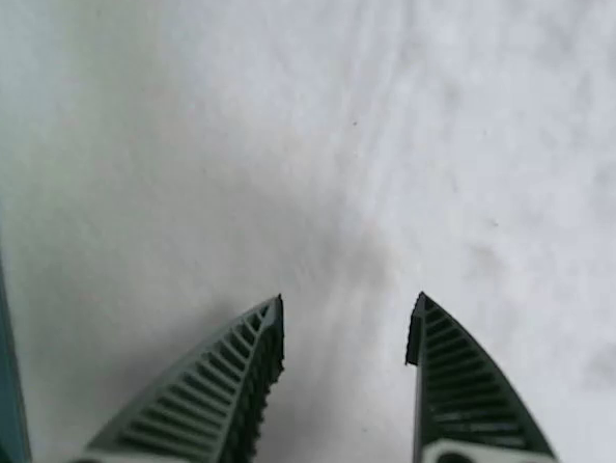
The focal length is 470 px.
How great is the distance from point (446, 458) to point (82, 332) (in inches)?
4.50

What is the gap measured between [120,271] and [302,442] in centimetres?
7.4

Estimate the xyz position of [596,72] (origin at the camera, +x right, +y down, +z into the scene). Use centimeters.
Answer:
(6.8, -3.8, 11.2)

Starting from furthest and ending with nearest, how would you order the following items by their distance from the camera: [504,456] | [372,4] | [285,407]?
[285,407] > [372,4] > [504,456]

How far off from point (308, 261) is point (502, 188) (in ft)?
0.18

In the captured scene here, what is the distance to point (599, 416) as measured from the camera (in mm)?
130

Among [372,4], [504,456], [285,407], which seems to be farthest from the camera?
[285,407]

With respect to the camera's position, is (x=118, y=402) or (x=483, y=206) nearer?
(x=483, y=206)

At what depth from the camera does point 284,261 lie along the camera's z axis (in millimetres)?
132

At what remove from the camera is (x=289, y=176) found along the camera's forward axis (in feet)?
0.42

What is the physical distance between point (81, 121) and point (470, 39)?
0.10 metres

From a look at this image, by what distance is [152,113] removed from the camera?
12.8 centimetres

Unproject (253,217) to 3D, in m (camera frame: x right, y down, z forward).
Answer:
(-0.015, -0.004, 0.130)

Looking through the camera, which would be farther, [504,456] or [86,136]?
[86,136]

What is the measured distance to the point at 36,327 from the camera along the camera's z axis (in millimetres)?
146

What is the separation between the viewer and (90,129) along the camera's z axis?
0.13 metres

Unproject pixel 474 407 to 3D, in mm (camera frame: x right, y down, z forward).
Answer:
(30, 32, 87)

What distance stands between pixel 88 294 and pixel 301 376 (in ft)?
0.22

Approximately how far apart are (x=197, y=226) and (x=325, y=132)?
0.146 ft

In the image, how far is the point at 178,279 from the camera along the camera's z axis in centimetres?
13.7

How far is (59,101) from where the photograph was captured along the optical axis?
5.13 inches

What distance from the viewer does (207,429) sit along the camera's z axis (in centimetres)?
8.7
